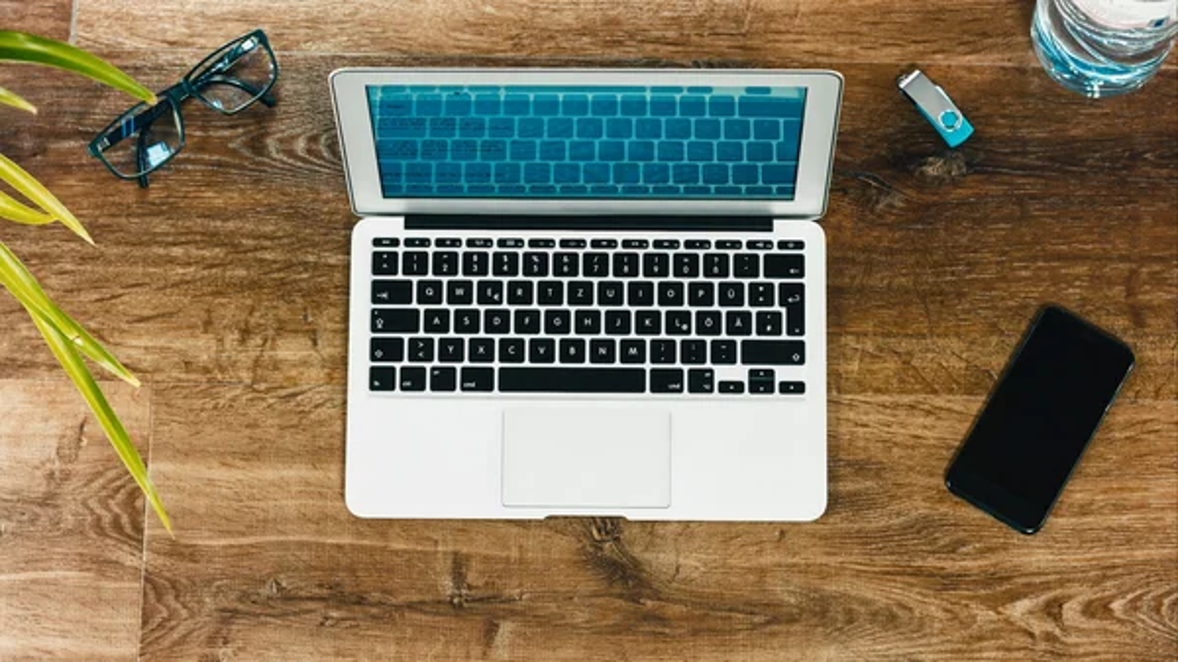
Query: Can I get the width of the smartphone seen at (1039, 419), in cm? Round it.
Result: approximately 7 cm
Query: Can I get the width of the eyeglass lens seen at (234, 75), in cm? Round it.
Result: approximately 5 cm
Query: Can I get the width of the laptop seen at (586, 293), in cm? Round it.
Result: approximately 30 cm
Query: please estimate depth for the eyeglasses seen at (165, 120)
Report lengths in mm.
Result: approximately 1165 mm
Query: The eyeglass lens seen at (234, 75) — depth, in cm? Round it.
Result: approximately 117 cm
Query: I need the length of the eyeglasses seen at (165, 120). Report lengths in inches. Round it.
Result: approximately 5 in
